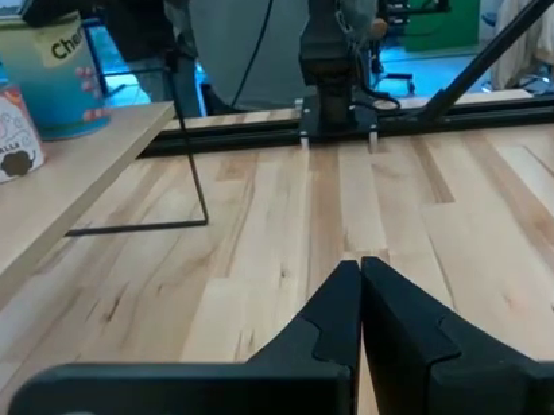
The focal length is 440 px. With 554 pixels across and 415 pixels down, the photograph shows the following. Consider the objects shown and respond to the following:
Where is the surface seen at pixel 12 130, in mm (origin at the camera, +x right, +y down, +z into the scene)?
(-179, -53, 312)

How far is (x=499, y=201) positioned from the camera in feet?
1.554

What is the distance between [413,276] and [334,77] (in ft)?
1.167

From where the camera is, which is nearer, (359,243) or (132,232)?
(359,243)

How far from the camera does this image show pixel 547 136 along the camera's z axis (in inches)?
23.83

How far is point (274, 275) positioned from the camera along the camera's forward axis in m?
0.420

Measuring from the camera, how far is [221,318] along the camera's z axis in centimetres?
38.0

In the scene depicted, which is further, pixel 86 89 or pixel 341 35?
pixel 341 35

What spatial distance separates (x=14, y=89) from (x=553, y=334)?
16.72 inches

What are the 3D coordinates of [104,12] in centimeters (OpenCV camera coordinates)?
(-13.3, -15.1, 34.8)

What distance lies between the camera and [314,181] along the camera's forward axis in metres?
0.578

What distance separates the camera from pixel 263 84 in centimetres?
94.9

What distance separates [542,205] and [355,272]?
17.93 inches

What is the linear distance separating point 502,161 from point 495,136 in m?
0.090

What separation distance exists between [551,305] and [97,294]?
404mm

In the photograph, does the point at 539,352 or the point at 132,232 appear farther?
the point at 132,232

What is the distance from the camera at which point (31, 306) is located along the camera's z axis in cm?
43.1

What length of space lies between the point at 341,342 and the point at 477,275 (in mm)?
359

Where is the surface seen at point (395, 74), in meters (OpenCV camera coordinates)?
(0.902, -1.008, 3.227)

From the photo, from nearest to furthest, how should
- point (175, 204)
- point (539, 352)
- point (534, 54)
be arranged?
point (539, 352), point (175, 204), point (534, 54)

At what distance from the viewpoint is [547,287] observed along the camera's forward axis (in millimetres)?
350

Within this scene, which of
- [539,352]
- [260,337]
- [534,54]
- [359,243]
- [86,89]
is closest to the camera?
[539,352]

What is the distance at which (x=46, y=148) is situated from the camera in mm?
369
